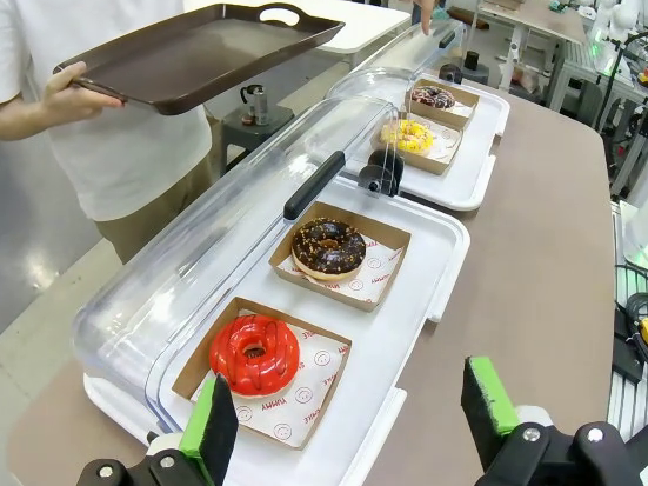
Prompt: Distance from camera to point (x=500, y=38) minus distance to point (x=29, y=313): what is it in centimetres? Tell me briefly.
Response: Point (x=500, y=38) sits 225.5 cm further back.

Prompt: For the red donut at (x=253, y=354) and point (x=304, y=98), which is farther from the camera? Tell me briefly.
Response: That would be point (x=304, y=98).

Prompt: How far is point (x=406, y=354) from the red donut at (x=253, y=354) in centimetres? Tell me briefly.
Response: Roughly 16.2 cm in a straight line.

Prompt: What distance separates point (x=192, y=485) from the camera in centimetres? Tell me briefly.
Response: 8.0 cm.

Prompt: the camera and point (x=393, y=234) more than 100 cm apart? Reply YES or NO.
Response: NO.

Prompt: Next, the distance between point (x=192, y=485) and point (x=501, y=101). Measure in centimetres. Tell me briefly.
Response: My estimate is 97.0 cm.

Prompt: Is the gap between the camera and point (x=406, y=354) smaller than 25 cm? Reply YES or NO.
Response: NO.

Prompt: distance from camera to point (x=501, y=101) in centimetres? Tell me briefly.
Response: Roughly 86.9 cm from the viewpoint.

